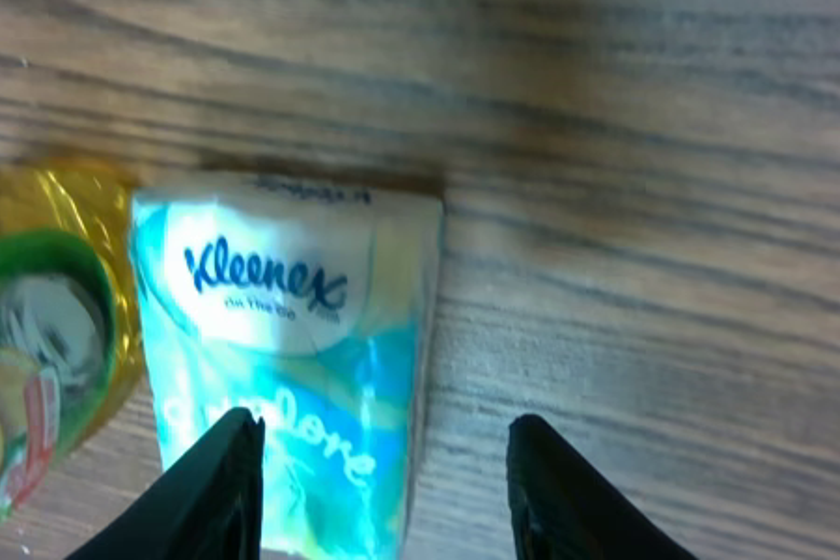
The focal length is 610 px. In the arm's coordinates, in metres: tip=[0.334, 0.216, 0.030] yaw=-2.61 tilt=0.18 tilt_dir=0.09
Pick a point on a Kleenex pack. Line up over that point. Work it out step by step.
Kleenex pack: pixel (284, 264)
Where the gripper would land: (412, 396)
Error right in the image: about -0.021 m
Error up in the image: about 0.024 m
Image right, in the arm's axes = (cos(yaw), sin(yaw)) = (cos(-2.61), sin(-2.61)) = (-0.862, -0.507)
Image up, in the arm's axes = (-sin(yaw), cos(yaw)) = (0.507, -0.862)
Move = error right * image right + error up * image up = -0.021 * (-0.862, -0.507) + 0.024 * (0.507, -0.862) = (0.030, -0.010) m
Goal = tip + move = (0.334, 0.216) + (0.030, -0.010) = (0.364, 0.206) m
Length of the move = sqrt(0.030^2 + (-0.010)^2) = 0.032 m
Already lined up (within 0.02 m)? 0.032 >= 0.02, so no
